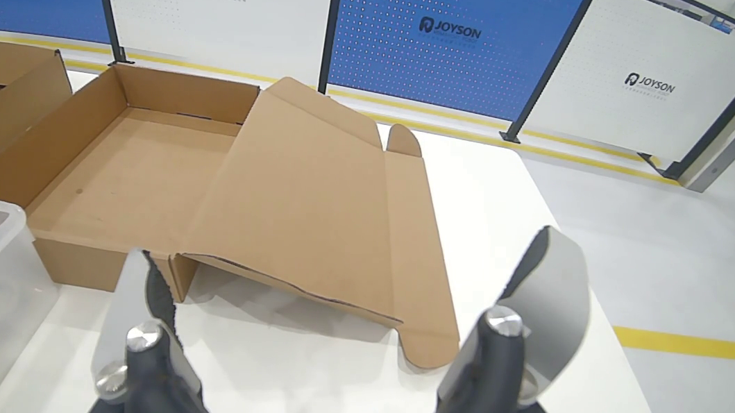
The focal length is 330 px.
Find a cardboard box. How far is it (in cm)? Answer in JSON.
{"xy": [298, 201], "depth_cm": 34.5}
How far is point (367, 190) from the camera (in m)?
0.415
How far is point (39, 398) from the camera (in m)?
0.228
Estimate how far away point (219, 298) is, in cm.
31.0
